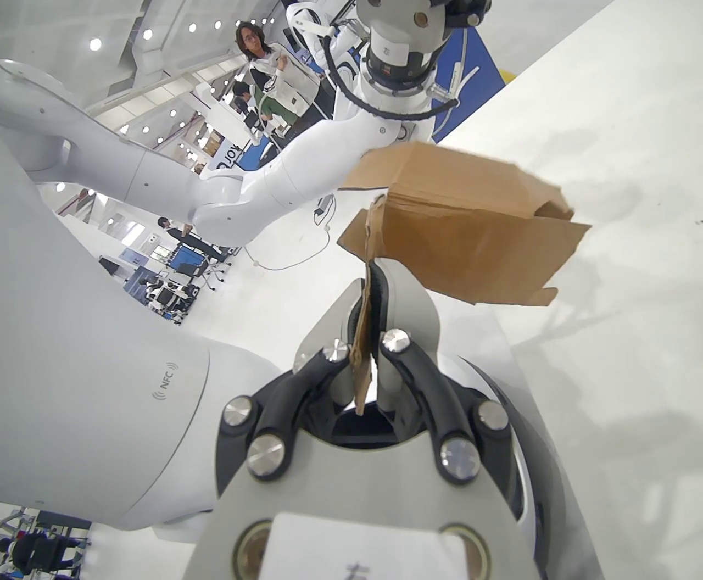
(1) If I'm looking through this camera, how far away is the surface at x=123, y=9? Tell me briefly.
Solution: From the lens, the surface at x=123, y=9 is about 339.0 cm away.
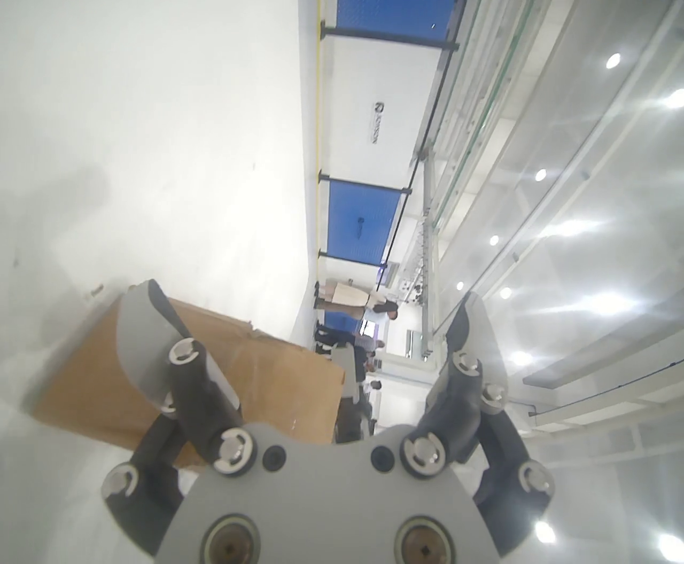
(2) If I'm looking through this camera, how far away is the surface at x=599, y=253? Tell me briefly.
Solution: From the lens, the surface at x=599, y=253 is about 345.7 cm away.
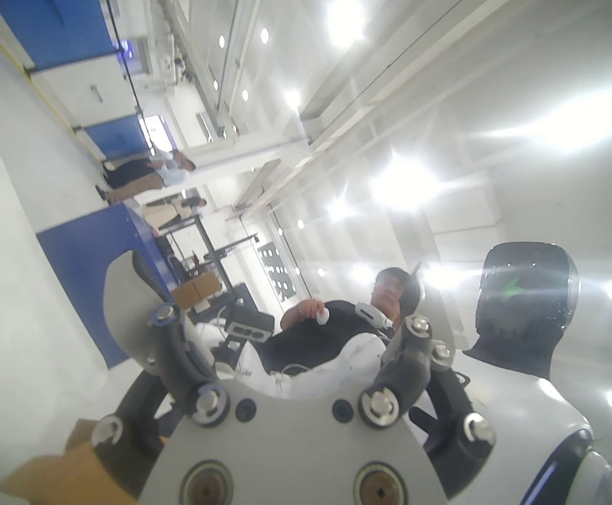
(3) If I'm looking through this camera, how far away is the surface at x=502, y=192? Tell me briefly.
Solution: From the lens, the surface at x=502, y=192 is about 380.2 cm away.
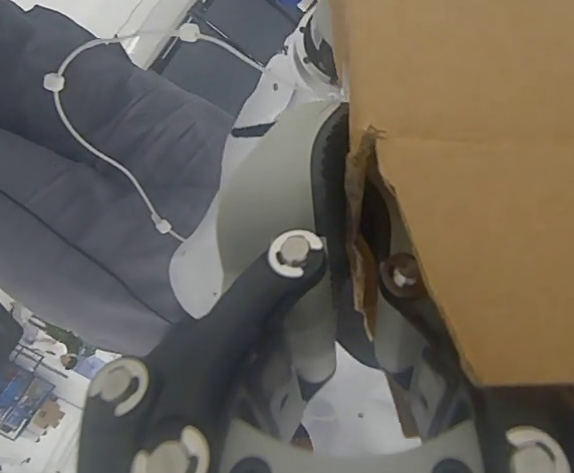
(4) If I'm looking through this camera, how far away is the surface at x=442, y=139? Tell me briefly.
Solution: From the lens, the surface at x=442, y=139 is about 8.8 cm away.
